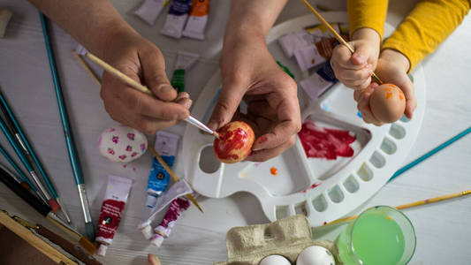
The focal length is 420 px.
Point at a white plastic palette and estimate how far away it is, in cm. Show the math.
Location: (294, 161)
Edges: (185, 170), (418, 129)
Apparent span = sqrt((418 - 185)**2 + (170 - 129)**2) = 237 px
Actual span ~ 30.3 cm
Depth = focal length * actual span / apparent span = 420 * 30.3 / 237 = 53.7 cm
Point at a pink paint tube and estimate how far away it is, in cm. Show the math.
Location: (111, 210)
Edges: (100, 255), (121, 177)
Apparent span = sqrt((121 - 100)**2 + (255 - 177)**2) = 81 px
Actual span ~ 9.9 cm
Depth = focal length * actual span / apparent span = 420 * 9.9 / 81 = 51.3 cm
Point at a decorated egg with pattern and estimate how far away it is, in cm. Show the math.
Location: (122, 144)
Edges: (98, 143), (147, 144)
Apparent span = sqrt((147 - 98)**2 + (144 - 143)**2) = 49 px
Actual span ~ 6.0 cm
Depth = focal length * actual span / apparent span = 420 * 6.0 / 49 = 51.4 cm
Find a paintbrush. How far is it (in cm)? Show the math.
Location: (69, 134)
Edges: (41, 12), (92, 238)
Apparent span = sqrt((92 - 41)**2 + (238 - 12)**2) = 232 px
Actual span ~ 29.1 cm
Depth = focal length * actual span / apparent span = 420 * 29.1 / 232 = 52.7 cm
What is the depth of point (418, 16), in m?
0.57
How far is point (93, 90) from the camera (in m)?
0.56
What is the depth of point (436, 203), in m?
0.54
